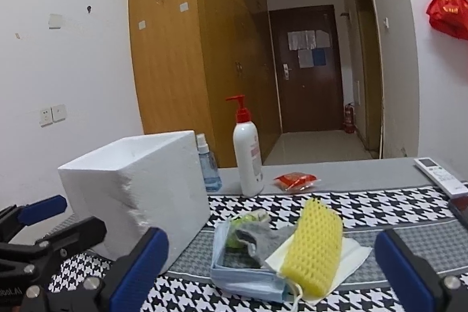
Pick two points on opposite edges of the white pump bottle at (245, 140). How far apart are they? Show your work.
Physical size ~ 20.0 cm
Endpoints: (239, 95), (254, 195)
Size in pixels = sqrt((254 - 239)**2 + (195 - 95)**2) = 101 px
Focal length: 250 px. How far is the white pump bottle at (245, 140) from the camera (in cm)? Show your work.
Depth = focal length * physical size / size in pixels = 250 * 20.0 / 101 = 49.5 cm
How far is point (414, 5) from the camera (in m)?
0.994
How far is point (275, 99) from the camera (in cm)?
380.7
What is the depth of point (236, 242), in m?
0.333
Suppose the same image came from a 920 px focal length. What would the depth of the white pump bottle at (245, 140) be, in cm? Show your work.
Depth = focal length * physical size / size in pixels = 920 * 20.0 / 101 = 182.2 cm
